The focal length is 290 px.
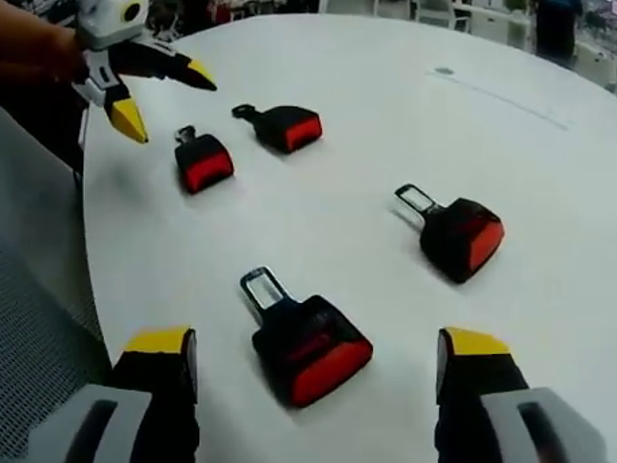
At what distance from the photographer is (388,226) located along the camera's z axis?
8.60 inches

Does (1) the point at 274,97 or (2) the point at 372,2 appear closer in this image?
(1) the point at 274,97

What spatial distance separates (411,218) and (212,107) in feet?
1.219

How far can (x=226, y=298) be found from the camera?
0.186 meters

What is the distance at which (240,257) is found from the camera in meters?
0.209

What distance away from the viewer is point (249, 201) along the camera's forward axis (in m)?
0.252

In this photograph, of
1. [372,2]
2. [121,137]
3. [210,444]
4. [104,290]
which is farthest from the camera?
[372,2]

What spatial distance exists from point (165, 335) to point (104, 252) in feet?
0.617

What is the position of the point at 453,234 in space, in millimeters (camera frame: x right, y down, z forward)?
(95, 3, 171)

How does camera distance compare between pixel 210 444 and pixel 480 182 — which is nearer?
pixel 210 444

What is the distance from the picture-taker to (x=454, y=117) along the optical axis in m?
0.341

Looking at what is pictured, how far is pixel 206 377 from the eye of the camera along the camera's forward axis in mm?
148

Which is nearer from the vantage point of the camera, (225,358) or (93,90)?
(225,358)

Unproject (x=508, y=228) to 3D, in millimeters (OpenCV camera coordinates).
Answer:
(174, 0, 205)

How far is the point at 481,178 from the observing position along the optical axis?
0.251 metres

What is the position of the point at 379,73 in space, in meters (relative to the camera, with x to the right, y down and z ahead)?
(0.137, -0.301, 0.475)

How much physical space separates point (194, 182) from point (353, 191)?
0.492 ft

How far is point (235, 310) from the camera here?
179 mm

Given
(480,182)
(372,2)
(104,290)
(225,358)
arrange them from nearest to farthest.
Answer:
(225,358)
(104,290)
(480,182)
(372,2)

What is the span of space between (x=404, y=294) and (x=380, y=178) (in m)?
0.122

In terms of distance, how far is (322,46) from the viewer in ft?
2.088

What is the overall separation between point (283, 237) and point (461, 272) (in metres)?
0.133
